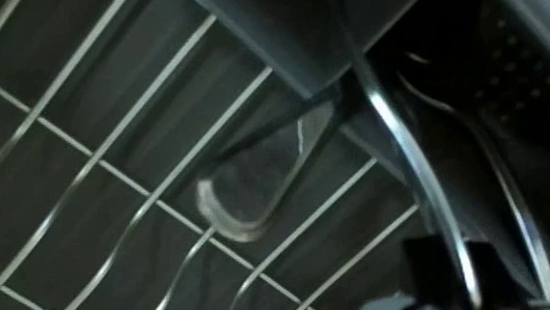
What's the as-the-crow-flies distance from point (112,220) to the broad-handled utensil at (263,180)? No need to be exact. Estimated: 3 inches.
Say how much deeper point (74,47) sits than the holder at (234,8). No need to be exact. Depth difference is 5 inches.
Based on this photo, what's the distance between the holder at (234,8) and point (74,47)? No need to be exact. Approximately 6 inches.
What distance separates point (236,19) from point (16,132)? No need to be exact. That's roughly 7 inches.
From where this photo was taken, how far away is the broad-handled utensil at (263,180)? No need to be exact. I'd say 13 inches.
